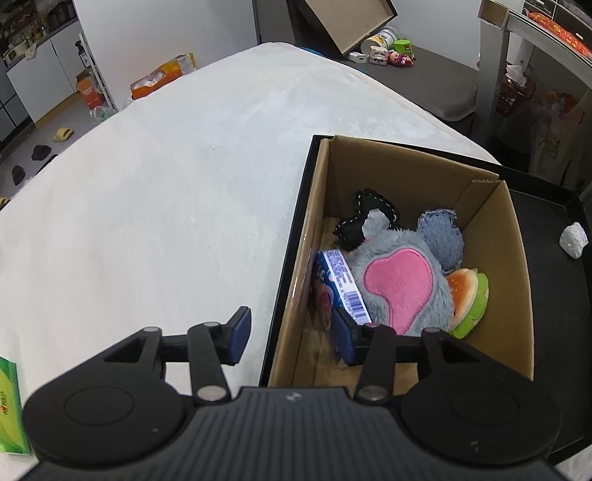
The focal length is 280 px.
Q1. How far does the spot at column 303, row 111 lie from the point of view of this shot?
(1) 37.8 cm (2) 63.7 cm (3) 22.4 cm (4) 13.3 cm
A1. 1

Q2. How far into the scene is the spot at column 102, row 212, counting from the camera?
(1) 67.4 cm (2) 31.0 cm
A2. 2

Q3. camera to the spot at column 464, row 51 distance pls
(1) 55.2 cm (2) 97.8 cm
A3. 1

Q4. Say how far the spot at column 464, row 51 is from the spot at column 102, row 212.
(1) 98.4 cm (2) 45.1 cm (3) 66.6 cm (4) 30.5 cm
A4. 1

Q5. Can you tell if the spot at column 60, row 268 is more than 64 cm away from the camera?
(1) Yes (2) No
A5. 2

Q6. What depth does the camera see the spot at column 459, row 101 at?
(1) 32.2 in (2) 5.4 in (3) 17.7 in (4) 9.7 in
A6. 3

